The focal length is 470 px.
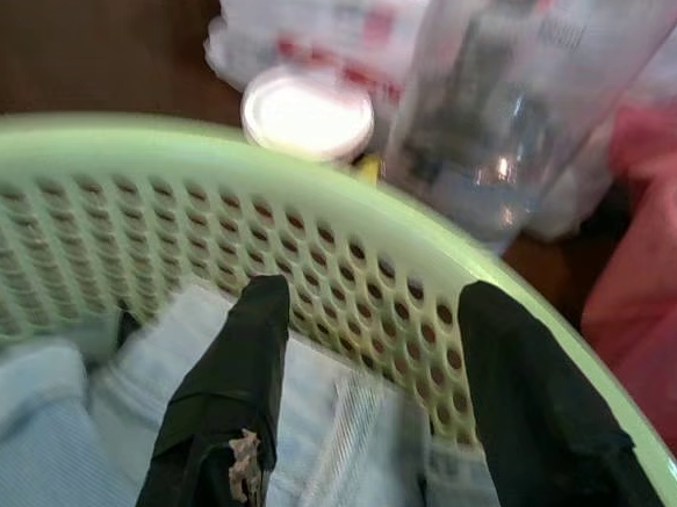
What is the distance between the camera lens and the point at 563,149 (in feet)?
0.589

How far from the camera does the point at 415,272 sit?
166 millimetres

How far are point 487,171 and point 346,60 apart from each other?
0.352 feet

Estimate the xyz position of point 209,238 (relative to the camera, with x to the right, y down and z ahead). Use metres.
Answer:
(-0.052, -0.006, 0.190)

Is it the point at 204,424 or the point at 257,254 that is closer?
the point at 204,424

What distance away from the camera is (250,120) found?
0.245 meters

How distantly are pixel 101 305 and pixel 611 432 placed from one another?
0.613ft

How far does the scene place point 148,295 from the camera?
20.0 centimetres

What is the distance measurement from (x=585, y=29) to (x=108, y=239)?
0.176 metres

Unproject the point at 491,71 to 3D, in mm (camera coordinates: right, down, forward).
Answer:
(53, -63, 163)

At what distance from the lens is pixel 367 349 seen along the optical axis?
0.200 meters

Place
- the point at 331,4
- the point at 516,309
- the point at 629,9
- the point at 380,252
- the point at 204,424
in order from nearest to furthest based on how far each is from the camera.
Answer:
the point at 204,424 → the point at 516,309 → the point at 629,9 → the point at 380,252 → the point at 331,4

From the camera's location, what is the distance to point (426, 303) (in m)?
0.167

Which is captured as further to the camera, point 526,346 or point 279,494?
point 279,494

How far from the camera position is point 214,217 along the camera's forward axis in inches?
7.26

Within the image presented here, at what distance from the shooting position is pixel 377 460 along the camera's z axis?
0.151m

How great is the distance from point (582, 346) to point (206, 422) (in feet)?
0.403

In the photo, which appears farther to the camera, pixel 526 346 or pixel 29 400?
pixel 29 400

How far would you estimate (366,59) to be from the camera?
0.248m

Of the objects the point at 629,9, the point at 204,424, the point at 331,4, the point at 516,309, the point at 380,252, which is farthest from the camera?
the point at 331,4

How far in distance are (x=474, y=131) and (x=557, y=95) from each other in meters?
0.035

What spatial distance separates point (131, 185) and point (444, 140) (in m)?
0.125

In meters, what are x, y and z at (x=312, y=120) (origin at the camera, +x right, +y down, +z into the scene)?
(-0.014, -0.070, 0.247)
